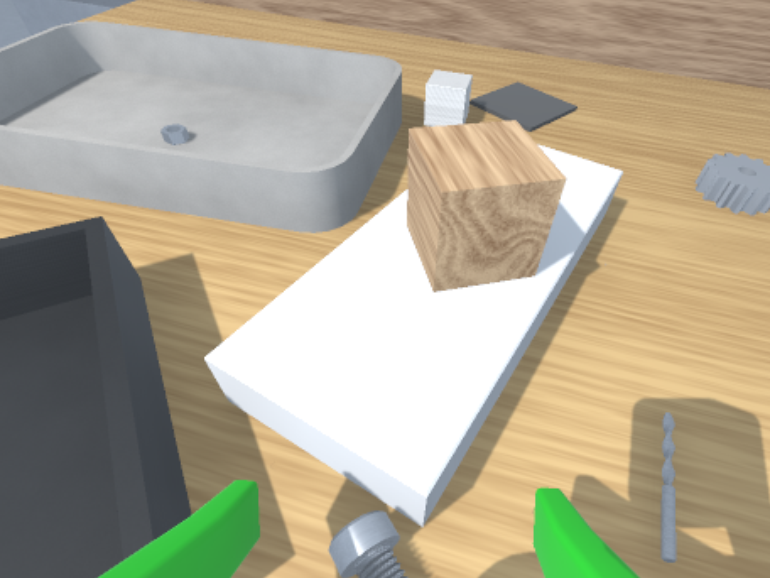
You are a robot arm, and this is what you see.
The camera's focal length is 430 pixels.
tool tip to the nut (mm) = 275
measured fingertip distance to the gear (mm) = 273
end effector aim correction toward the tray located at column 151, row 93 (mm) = left 201, up 189
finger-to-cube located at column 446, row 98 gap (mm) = 279
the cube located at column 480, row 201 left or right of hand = right
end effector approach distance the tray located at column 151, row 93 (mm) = 232
